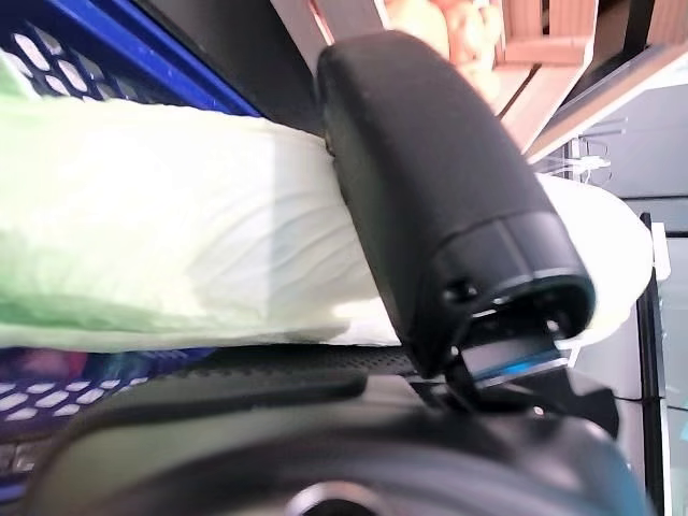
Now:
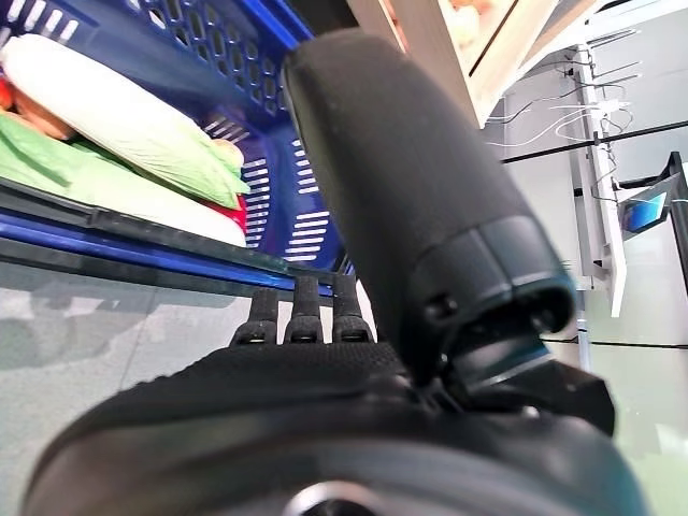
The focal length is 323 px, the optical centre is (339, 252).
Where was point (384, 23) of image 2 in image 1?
hidden
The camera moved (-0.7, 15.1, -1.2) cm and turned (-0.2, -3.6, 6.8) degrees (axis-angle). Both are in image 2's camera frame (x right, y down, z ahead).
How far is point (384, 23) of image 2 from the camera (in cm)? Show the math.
In image 1: hidden, so can't triangulate
Estimated depth ≈ 35.6 cm
